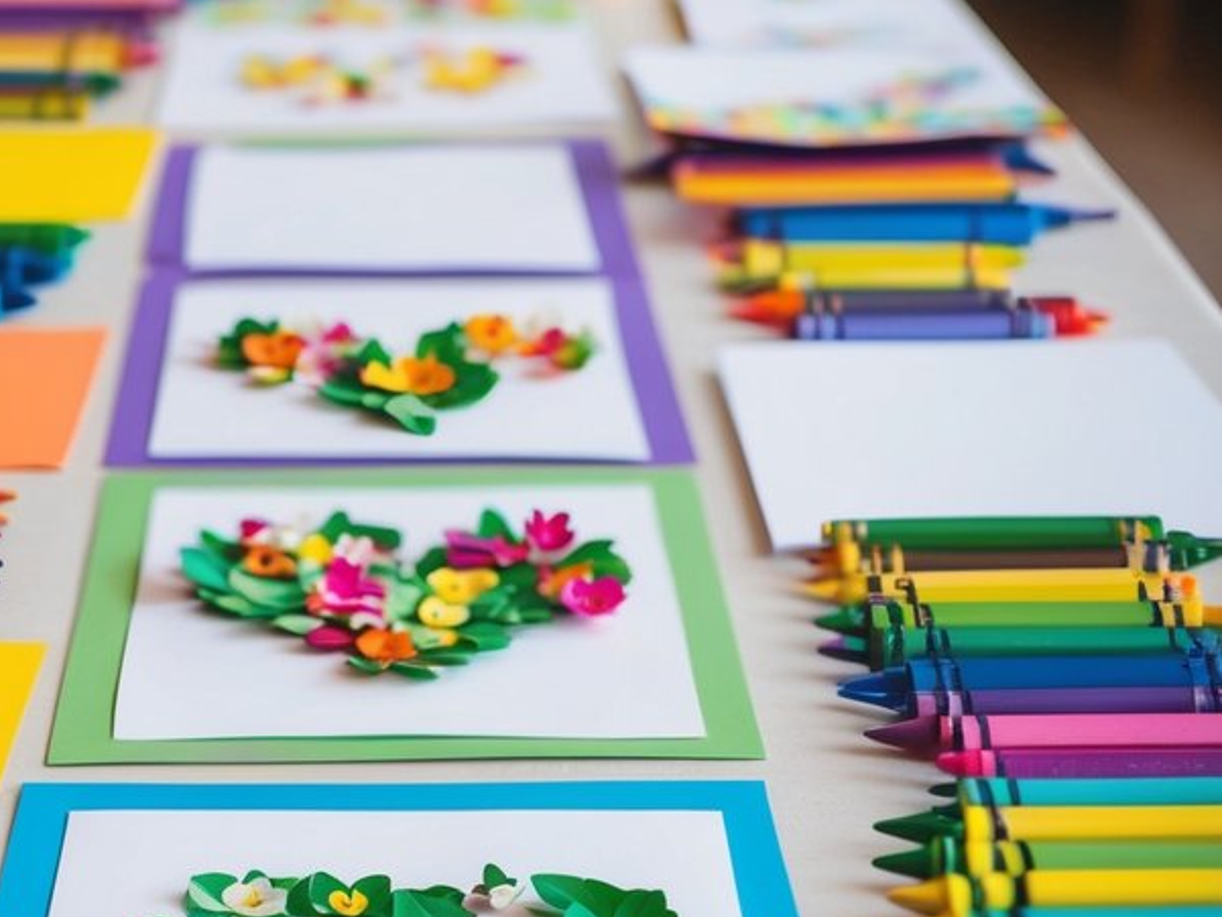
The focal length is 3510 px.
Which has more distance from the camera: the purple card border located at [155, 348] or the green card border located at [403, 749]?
purple card border
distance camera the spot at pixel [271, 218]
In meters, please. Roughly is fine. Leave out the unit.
1.61
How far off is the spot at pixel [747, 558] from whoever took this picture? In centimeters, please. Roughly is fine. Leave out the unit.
127
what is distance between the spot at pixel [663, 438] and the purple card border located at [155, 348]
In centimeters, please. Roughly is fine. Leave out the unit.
23
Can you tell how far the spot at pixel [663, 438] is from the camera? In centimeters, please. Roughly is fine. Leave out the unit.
137
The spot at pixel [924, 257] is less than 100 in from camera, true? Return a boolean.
True
